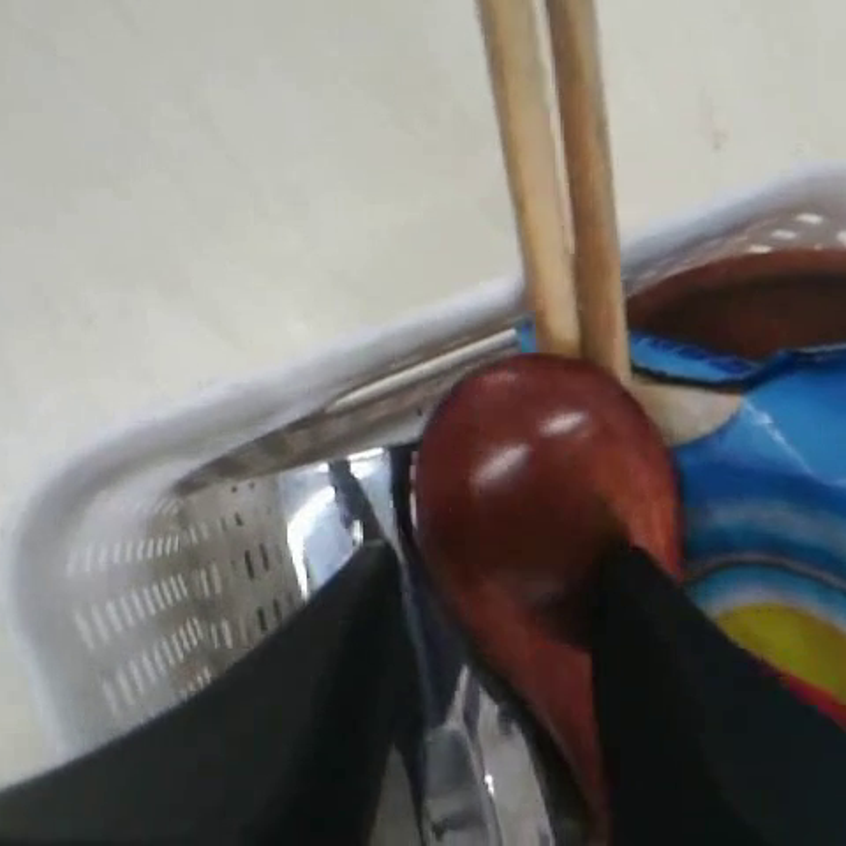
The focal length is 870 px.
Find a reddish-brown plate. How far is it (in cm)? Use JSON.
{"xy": [832, 298], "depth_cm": 13.0}
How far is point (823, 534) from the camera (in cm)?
12.0
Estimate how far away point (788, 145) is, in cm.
24.7
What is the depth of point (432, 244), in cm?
21.8
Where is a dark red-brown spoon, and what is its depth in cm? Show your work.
Position in the image: (543, 496)
Edge pixels: (474, 642), (679, 498)
Apparent span = √((679 − 474)² + (642 − 498)²) = 251 px
True span ≈ 3.6 cm
Distance from the camera = focal length × true span ÷ apparent span = 870 × 3.6 ÷ 251 = 12.5 cm
